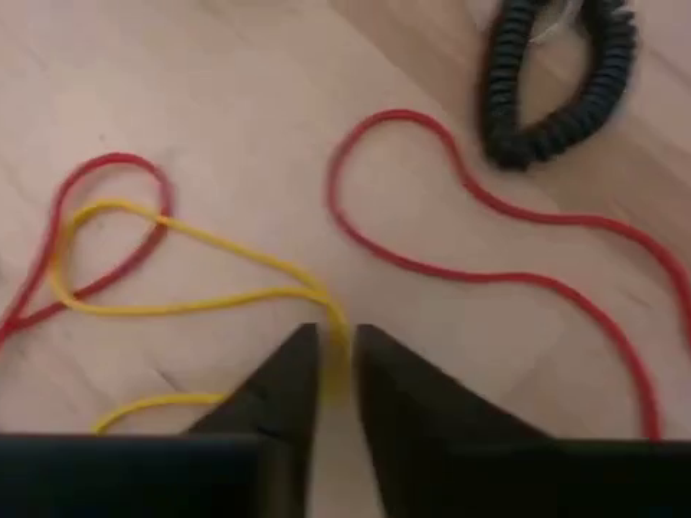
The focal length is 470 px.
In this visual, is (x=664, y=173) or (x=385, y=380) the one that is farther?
(x=664, y=173)

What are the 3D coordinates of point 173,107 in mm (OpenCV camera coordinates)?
(-46, -40, 120)

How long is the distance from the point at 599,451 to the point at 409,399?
3.6 cm

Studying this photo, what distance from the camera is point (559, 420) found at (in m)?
0.112

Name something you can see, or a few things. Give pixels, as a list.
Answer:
- yellow rubber band [189,294]
- black coiled band [556,87]
- red band [523,276]

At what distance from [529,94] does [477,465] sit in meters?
0.103

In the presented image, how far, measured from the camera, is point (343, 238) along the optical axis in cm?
11.7

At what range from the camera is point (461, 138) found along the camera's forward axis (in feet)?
0.401

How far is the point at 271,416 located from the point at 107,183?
8.5 centimetres

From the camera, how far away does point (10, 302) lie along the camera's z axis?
11.0 centimetres

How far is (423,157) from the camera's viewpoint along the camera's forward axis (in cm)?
12.1

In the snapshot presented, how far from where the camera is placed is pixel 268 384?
0.236 ft

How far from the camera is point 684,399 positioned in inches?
4.51

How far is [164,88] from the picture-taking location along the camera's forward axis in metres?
0.121

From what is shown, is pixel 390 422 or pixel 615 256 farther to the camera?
pixel 615 256

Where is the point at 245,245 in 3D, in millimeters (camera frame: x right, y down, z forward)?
(-25, -3, 115)

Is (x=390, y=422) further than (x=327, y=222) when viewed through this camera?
No

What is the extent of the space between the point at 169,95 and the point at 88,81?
0.91 inches
